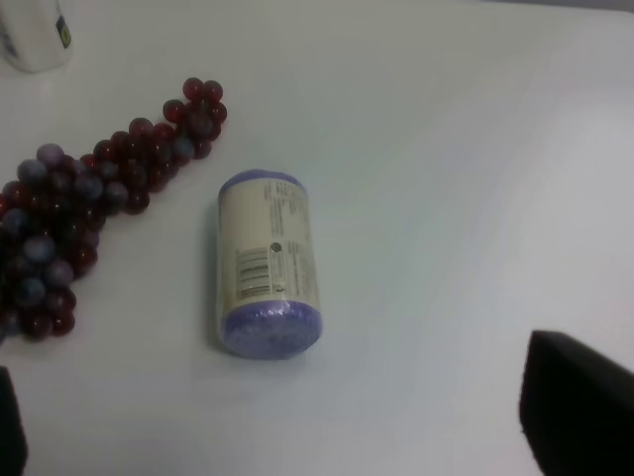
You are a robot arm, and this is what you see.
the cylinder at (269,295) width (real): 5.8 cm.
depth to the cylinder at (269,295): 34.7 cm.
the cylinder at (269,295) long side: 12.2 cm.
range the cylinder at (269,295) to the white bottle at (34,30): 33.2 cm.
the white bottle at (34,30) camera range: 50.5 cm.
